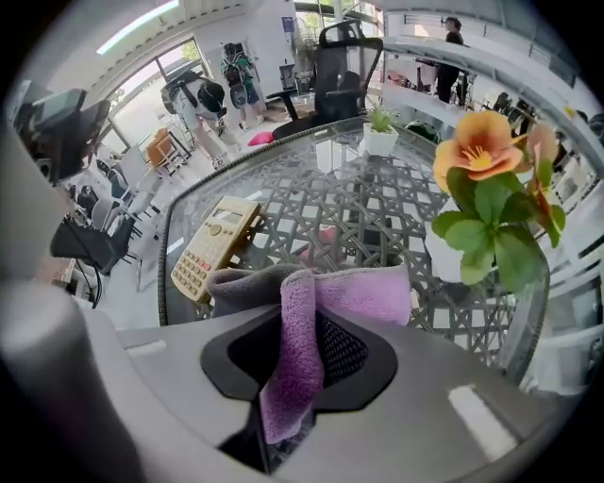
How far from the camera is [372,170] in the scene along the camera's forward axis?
22.8 centimetres

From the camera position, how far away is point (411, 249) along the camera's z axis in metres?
0.15

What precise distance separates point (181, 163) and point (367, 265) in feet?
11.76

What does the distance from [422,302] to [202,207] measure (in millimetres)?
377

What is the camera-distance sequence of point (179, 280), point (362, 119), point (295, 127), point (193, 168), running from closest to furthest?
1. point (179, 280)
2. point (362, 119)
3. point (295, 127)
4. point (193, 168)

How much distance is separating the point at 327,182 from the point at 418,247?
0.17m

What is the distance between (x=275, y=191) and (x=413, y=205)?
8.78 inches

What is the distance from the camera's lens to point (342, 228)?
0.18 m

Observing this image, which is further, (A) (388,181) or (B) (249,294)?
(A) (388,181)

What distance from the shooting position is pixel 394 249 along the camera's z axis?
0.15 metres

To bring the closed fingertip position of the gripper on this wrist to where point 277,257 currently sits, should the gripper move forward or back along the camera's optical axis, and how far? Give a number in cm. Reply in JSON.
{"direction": "forward", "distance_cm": 6.9}

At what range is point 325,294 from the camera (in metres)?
0.10

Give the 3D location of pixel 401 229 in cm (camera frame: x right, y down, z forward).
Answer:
(13.0, -0.9, 16.5)

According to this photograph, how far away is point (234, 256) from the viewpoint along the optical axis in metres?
0.18

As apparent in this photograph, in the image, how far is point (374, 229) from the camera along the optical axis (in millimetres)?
172

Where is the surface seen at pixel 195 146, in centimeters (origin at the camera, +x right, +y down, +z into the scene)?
(-262.2, -221.1, 266.9)

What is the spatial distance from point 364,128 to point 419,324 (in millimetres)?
312

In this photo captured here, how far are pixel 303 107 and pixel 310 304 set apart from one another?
3067 millimetres

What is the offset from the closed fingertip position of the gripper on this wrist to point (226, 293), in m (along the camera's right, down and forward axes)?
(-0.058, -0.004, 0.001)

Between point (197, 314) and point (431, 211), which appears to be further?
point (431, 211)

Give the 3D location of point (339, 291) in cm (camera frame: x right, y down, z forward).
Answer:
(2.7, 4.1, 10.0)

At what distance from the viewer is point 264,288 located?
0.354 ft

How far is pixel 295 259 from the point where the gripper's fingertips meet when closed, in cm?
6.8

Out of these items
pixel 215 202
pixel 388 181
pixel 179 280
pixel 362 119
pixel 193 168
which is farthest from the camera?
pixel 193 168

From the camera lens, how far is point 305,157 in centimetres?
27.5

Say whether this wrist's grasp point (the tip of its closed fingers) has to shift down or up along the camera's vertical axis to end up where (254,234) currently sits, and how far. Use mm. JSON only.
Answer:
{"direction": "up", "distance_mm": 56}

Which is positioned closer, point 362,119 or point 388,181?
point 388,181
